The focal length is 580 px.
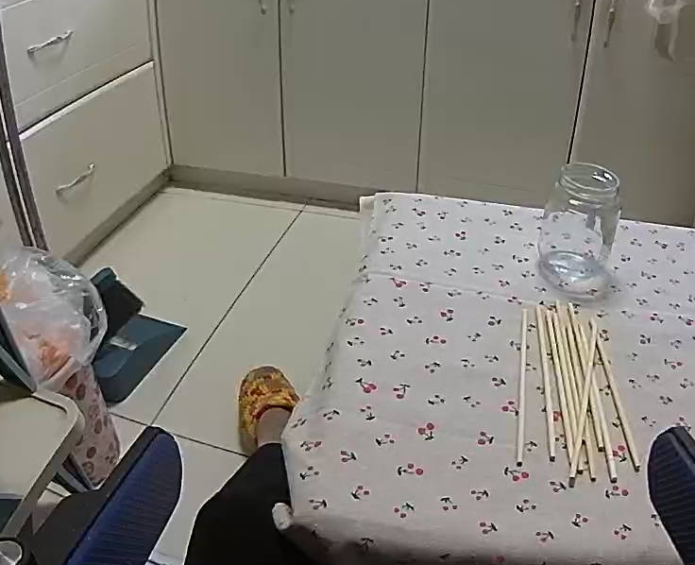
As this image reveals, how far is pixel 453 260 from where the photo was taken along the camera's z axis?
2.171ft

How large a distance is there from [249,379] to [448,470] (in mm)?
663

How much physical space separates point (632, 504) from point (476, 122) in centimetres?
113.6

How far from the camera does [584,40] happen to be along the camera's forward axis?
1156 millimetres

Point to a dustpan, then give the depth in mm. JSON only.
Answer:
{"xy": [133, 336], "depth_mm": 1119}

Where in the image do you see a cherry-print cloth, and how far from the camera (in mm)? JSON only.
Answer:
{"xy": [416, 412], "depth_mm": 474}

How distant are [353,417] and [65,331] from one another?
49.1 centimetres

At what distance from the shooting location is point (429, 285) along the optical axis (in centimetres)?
61.9

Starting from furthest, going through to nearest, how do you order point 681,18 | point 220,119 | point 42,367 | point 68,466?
point 220,119
point 681,18
point 42,367
point 68,466

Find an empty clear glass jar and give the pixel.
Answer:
[579,230]

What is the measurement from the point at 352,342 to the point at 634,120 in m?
1.041

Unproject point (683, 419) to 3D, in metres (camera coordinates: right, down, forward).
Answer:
(0.298, 0.126, 0.451)

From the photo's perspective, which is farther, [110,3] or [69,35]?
[110,3]

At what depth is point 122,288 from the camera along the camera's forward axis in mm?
1031

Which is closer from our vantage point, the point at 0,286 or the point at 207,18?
the point at 0,286

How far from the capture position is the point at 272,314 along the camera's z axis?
4.193 feet

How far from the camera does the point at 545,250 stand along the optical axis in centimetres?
64.7

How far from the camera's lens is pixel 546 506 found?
0.392m

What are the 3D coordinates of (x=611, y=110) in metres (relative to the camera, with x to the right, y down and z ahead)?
(0.612, -0.406, 1.224)

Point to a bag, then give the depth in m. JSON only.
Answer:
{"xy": [48, 317], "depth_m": 0.744}

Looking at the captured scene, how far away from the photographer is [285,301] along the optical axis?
1.311 metres
